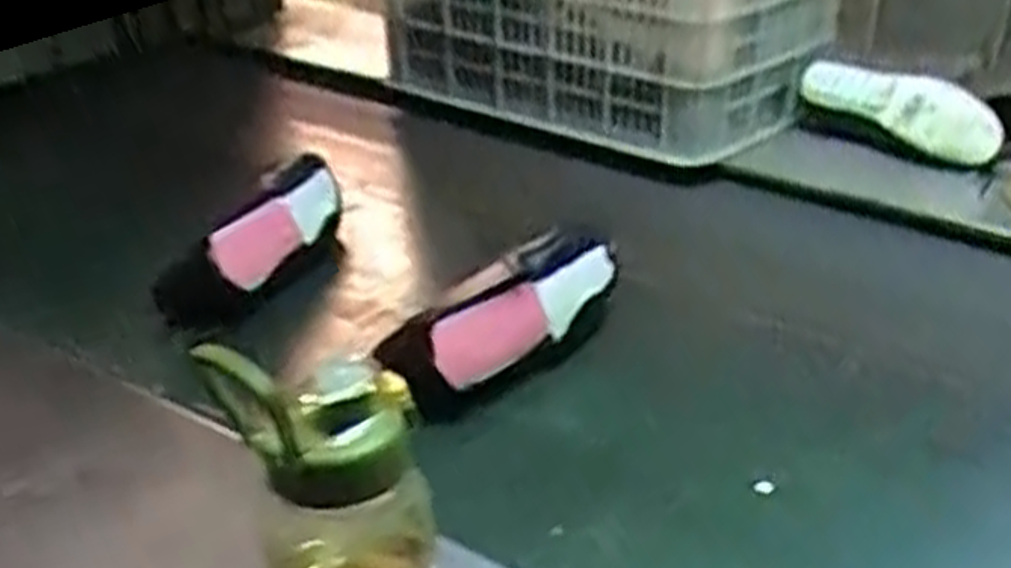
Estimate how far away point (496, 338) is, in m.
0.920
